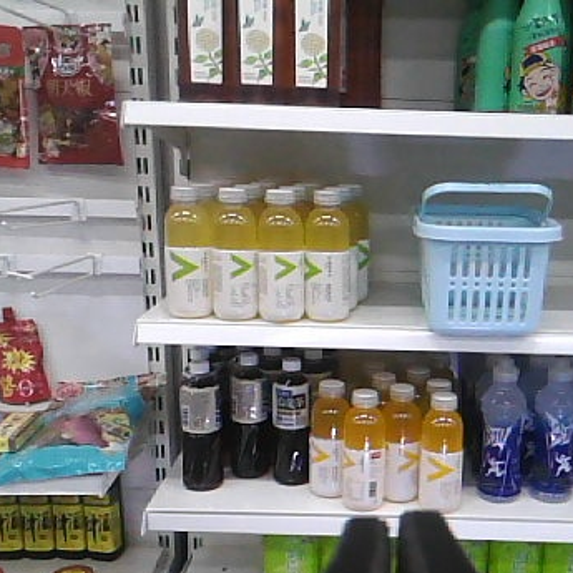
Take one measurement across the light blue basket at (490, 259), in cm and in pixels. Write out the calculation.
Physical size ≈ 16.6 cm
Edge pixels: (422, 259), (547, 259)
Apparent size = 547 - 422 = 125 px
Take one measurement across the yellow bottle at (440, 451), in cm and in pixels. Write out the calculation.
Physical size ≈ 6.2 cm
Edge pixels: (421, 451), (462, 451)
Apparent size = 462 - 421 = 41 px
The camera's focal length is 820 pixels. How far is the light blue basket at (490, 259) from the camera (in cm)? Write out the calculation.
Depth = focal length * physical size / apparent size = 820 * 16.6 / 125 = 108.9 cm
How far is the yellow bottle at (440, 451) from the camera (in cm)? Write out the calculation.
Depth = focal length * physical size / apparent size = 820 * 6.2 / 41 = 124.0 cm
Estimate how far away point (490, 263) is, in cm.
109.5
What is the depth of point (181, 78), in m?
1.101
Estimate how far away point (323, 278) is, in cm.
115.8
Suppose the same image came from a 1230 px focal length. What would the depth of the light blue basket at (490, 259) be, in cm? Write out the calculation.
Depth = focal length * physical size / apparent size = 1230 * 16.6 / 125 = 163.3 cm
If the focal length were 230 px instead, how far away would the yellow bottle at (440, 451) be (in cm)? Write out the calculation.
Depth = focal length * physical size / apparent size = 230 * 6.2 / 41 = 34.8 cm
